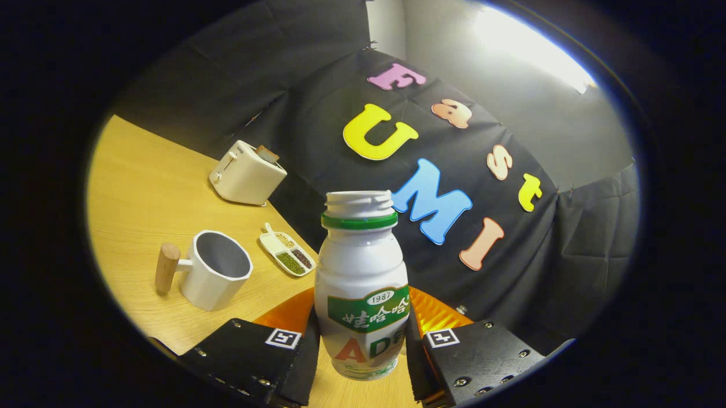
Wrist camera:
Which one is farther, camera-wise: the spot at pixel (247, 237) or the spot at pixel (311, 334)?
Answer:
the spot at pixel (247, 237)
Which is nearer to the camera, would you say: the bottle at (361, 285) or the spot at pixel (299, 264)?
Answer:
the bottle at (361, 285)
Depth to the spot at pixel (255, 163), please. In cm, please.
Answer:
53.1 cm
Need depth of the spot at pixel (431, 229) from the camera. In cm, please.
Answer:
77.9 cm
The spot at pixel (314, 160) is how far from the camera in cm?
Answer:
87.6 cm
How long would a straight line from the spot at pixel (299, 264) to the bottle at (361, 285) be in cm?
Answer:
41.9 cm
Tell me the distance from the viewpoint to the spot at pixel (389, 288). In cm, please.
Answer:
8.4 cm
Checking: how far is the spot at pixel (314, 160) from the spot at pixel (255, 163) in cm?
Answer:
37.3 cm
